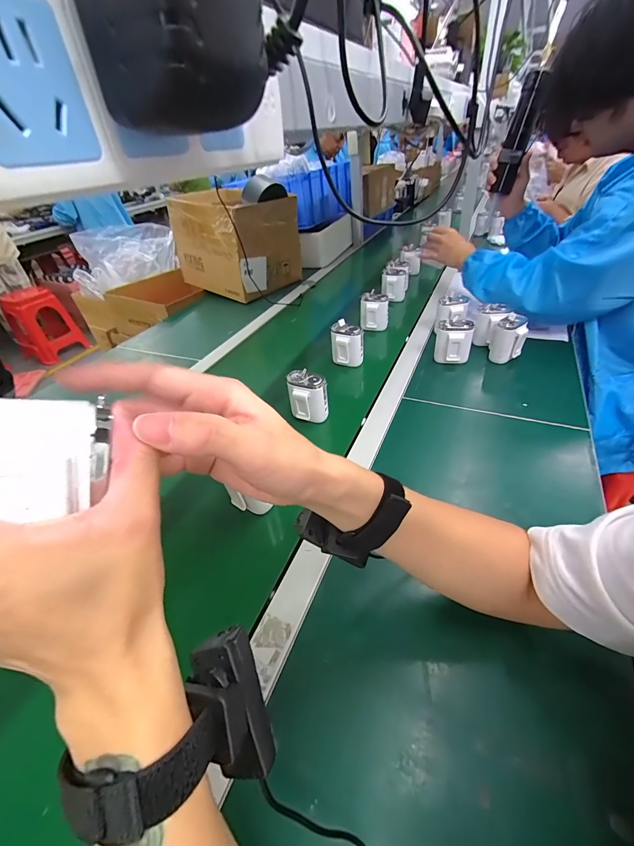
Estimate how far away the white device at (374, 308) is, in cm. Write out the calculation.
Endpoints: (372, 289), (372, 331)
True span: about 10.5 cm
Span in pixels = 331 - 289 = 42 px
Focal length: about 350 px
Distance = focal length * true span / span in pixels = 350 * 10.5 / 42 = 87.5 cm
